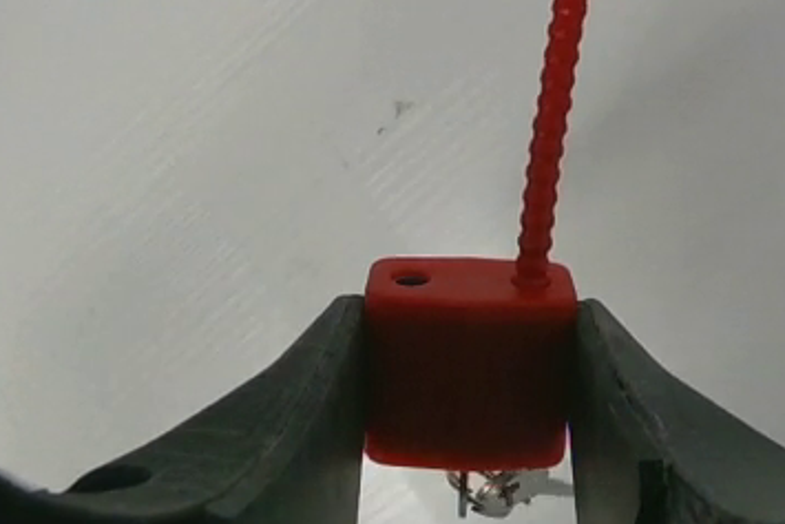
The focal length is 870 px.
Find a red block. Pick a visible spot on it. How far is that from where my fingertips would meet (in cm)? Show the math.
Where the fingertips would meet: pixel (470, 319), depth ≈ 14.9 cm
Red block: pixel (469, 350), depth ≈ 13.2 cm
Forward = object depth - fingertip depth = 13.2 - 14.9 = -1.7 cm
Right of the fingertips ≈ 0.0 cm
Down from the fingertips ≈ 0.3 cm
Distance = √(forward² + right² + down²) = √((-1.7)² + 0.0² + 0.3²) = 1.7 cm
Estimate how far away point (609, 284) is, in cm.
28.2
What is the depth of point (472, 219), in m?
0.288
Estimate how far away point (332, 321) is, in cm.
12.8
